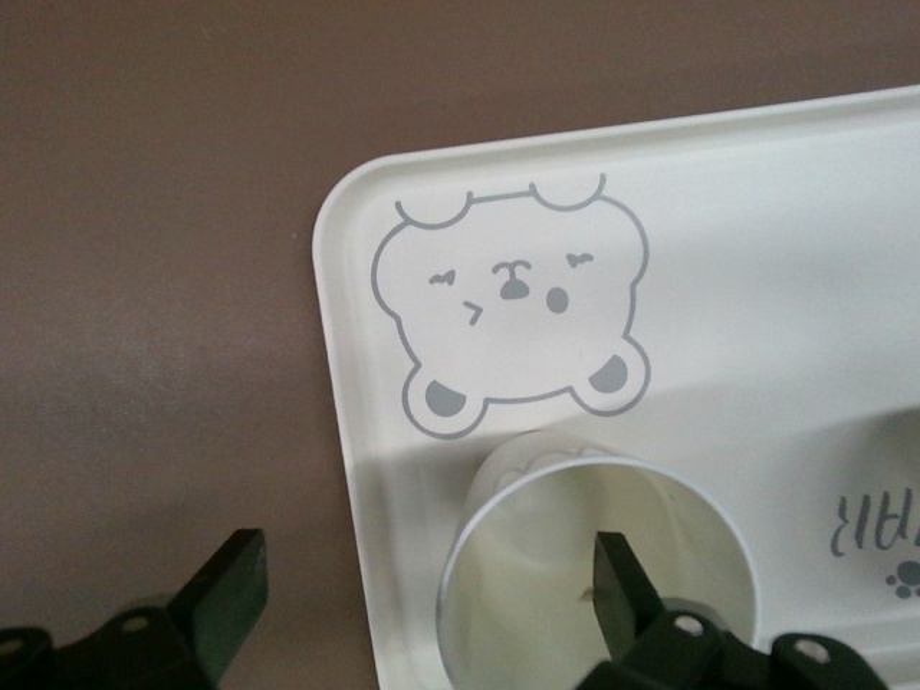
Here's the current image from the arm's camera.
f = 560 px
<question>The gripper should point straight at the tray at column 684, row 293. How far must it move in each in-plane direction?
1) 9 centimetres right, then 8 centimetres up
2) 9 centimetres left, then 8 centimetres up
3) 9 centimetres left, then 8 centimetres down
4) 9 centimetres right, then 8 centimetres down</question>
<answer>1)</answer>
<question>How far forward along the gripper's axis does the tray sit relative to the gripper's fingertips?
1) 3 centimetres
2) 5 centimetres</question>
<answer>2)</answer>
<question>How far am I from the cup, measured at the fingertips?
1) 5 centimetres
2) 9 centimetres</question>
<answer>1)</answer>
